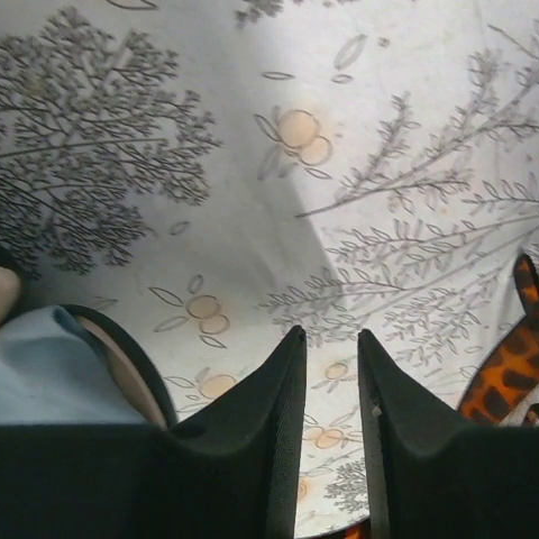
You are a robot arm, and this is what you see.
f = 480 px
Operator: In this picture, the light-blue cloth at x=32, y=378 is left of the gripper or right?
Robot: left
